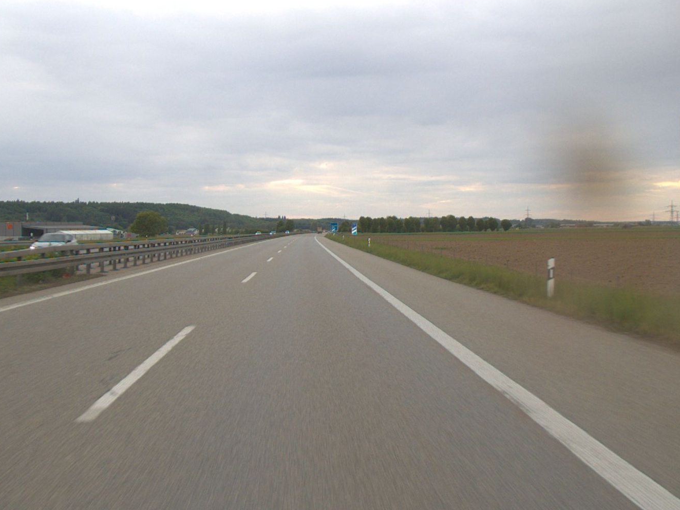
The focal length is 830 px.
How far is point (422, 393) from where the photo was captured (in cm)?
799

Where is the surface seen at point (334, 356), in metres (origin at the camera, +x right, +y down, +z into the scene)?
(-0.08, 1.21, 10.37)

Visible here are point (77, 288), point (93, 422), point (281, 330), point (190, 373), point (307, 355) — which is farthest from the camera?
point (77, 288)

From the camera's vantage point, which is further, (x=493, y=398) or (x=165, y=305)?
(x=165, y=305)

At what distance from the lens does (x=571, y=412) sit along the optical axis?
7.24m

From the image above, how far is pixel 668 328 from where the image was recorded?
12551 millimetres

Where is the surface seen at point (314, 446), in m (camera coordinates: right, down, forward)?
(-0.18, 1.32, 6.03)

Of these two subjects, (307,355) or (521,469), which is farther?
(307,355)

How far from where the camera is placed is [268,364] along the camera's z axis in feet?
31.7

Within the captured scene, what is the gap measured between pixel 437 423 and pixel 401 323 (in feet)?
24.3

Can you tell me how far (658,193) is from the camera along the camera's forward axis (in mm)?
13992

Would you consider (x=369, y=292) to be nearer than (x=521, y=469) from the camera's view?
No

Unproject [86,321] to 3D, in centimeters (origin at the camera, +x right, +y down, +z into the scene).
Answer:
(-422, 106, 1372)

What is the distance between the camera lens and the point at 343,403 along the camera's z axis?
24.7 feet

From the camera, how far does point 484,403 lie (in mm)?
7688

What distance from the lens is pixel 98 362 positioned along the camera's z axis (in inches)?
374

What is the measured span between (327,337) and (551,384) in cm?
429

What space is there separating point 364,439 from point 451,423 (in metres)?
0.94

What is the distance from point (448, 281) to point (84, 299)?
40.6 feet

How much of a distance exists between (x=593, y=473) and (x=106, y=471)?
3.12 m

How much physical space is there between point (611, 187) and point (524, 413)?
806 cm

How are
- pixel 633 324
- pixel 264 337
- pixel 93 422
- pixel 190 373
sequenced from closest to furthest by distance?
pixel 93 422 → pixel 190 373 → pixel 264 337 → pixel 633 324

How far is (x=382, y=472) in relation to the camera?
211 inches
